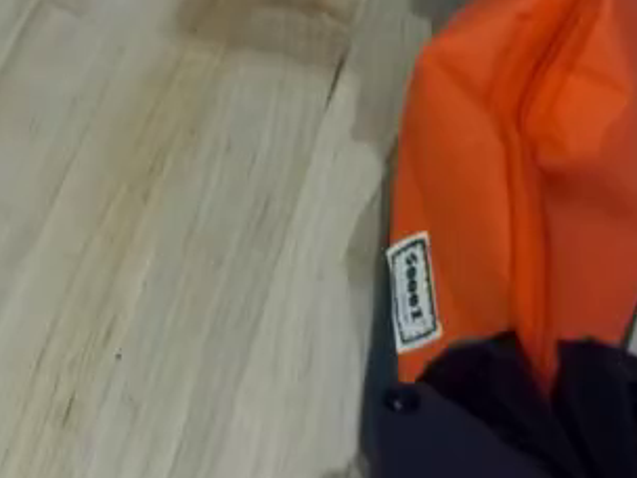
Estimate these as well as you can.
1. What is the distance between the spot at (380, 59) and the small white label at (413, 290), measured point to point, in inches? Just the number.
5.8
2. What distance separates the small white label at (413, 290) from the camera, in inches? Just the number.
9.2
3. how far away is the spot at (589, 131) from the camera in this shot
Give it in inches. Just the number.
9.0
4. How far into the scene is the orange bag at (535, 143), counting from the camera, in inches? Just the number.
8.8
